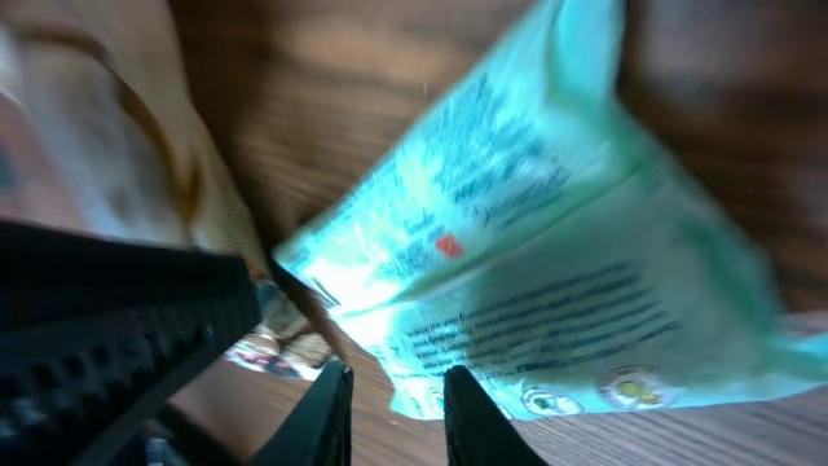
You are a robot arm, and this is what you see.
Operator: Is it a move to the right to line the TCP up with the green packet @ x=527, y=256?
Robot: yep
